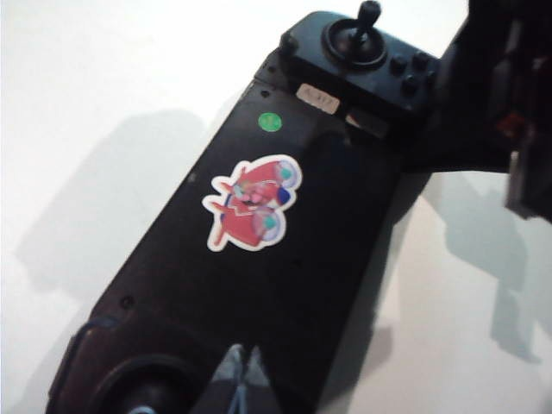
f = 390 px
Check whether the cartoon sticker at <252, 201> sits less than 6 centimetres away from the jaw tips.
No.
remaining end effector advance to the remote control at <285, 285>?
That'd be 4.7 centimetres.
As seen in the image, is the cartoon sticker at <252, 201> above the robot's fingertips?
Yes.
